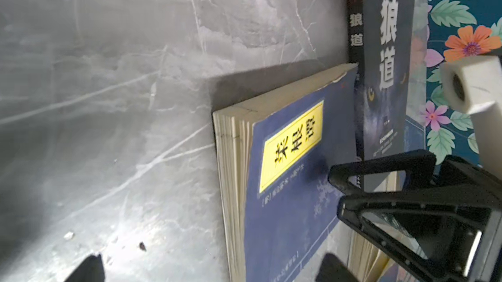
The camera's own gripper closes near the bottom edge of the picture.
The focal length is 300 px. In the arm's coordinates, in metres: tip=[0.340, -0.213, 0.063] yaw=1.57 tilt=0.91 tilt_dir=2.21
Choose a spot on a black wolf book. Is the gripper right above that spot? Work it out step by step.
Black wolf book: at (386, 69)
Going straight down, the gripper lands at: (125, 231)
Error right in the image ≈ 0.315 m
Error up in the image ≈ 0.089 m
Image right, in the arm's axes = (cos(yaw), sin(yaw)) = (cos(1.57), sin(1.57)) = (0.001, 1.000)
Image up, in the arm's axes = (-sin(yaw), cos(yaw)) = (-1.000, 0.001)
Move = error right × image right + error up × image up = 0.315 × (0.001, 1.000) + 0.089 × (-1.000, 0.001) = (-0.089, 0.315) m
New position = tip + move = (0.340, -0.213) + (-0.089, 0.315) = (0.251, 0.102) m
Length of the move = √((-0.089)² + 0.315²) = 0.327 m
Lined up (within 0.02 m)? 0.327 ≥ 0.02, so no
